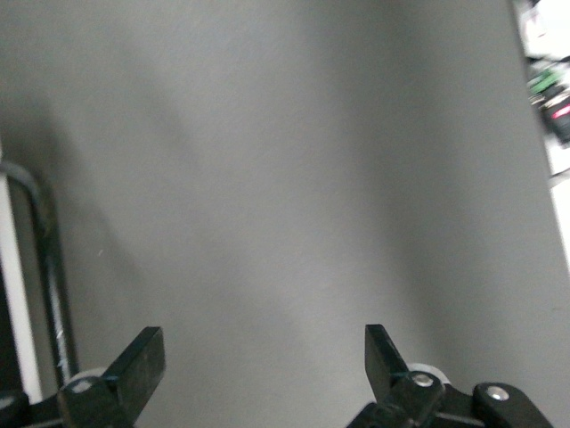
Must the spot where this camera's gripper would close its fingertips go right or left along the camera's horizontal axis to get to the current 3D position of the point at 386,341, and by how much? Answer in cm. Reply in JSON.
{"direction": "right", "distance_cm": 4.8}

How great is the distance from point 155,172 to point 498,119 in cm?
34.9

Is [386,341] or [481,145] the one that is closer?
[386,341]

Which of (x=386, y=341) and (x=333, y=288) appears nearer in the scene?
(x=386, y=341)

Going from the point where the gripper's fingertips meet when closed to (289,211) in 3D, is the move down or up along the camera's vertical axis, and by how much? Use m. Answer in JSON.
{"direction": "up", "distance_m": 0.068}

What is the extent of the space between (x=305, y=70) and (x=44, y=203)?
256mm

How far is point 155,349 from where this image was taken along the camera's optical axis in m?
0.142

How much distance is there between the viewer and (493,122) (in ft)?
1.178

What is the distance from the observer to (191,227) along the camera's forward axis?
321 mm

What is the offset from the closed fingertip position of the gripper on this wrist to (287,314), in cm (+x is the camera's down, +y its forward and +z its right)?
(3.8, 19.4, 1.0)

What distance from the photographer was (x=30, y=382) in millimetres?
310

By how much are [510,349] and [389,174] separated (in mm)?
282

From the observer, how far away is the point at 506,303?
41.0 centimetres

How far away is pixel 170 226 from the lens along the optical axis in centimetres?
31.7

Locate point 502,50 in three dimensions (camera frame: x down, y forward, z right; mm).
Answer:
(-169, 345, 217)

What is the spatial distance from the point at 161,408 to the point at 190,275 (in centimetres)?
14.8

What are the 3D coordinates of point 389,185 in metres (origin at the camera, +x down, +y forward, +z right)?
(-0.033, 0.352, 0.104)

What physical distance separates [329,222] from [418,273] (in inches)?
4.76

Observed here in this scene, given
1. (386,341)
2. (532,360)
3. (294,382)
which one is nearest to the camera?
(386,341)

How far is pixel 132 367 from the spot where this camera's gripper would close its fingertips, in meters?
0.063

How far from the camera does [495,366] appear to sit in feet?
1.397

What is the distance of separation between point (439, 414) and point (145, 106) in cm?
29.7

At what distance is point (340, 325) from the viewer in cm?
37.4

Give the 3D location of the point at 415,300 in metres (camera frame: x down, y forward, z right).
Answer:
(0.092, 0.385, 0.143)

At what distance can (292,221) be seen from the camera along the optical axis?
1.114ft

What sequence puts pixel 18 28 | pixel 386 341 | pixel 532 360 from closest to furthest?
1. pixel 386 341
2. pixel 18 28
3. pixel 532 360

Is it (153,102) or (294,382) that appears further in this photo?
(294,382)
